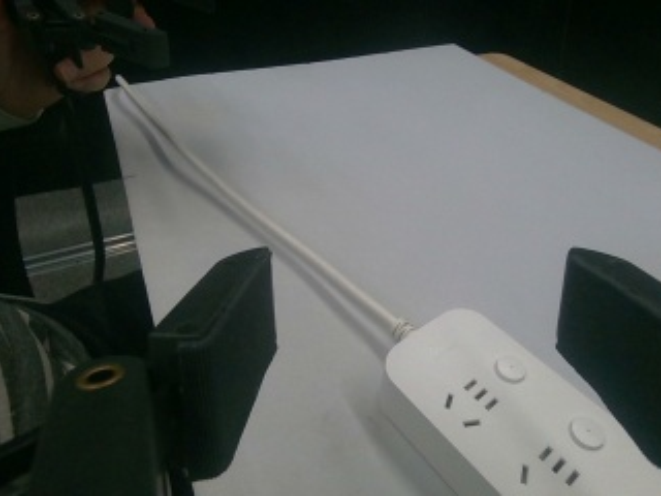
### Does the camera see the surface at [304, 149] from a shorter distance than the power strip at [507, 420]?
No

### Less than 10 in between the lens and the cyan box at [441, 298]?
I don't see the cyan box anywhere in the frame.

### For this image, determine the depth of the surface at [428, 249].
12.8 in

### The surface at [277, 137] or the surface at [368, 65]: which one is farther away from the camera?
The surface at [368, 65]

